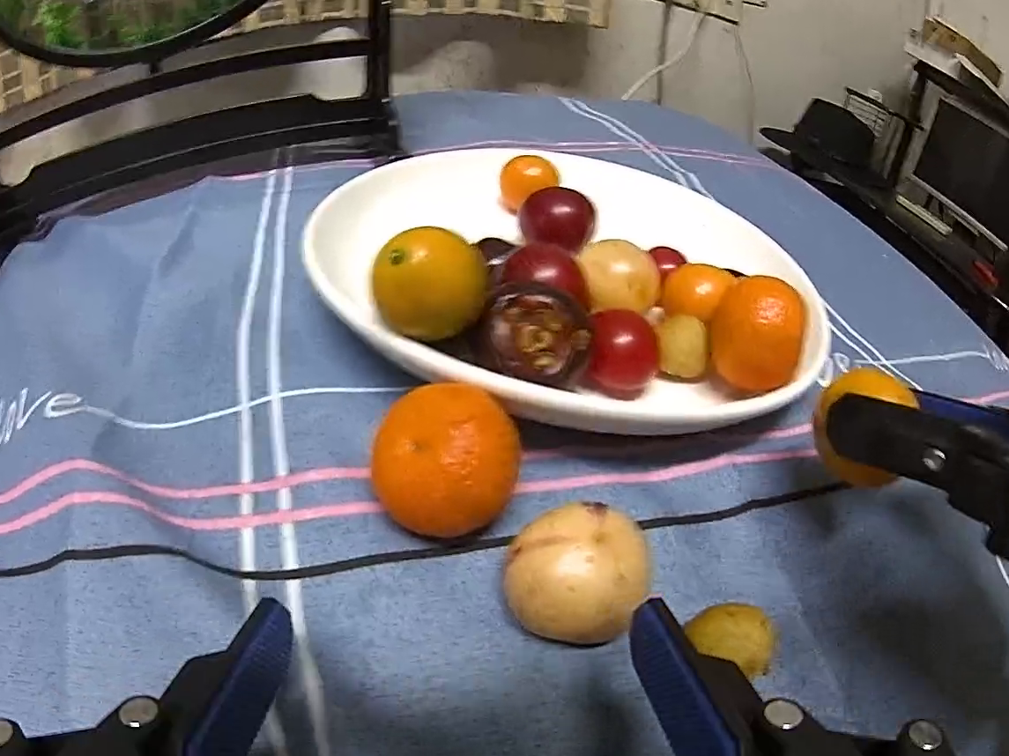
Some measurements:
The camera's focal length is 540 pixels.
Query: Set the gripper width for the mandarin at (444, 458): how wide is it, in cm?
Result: 4.3 cm
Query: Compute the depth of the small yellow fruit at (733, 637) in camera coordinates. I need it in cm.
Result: 12.4 cm
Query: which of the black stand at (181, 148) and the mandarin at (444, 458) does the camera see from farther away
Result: The black stand
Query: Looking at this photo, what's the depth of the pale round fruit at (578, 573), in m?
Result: 0.131 m
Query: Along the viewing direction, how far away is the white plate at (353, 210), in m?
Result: 0.258 m
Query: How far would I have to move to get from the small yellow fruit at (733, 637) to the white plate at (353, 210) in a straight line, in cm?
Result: 25.6 cm
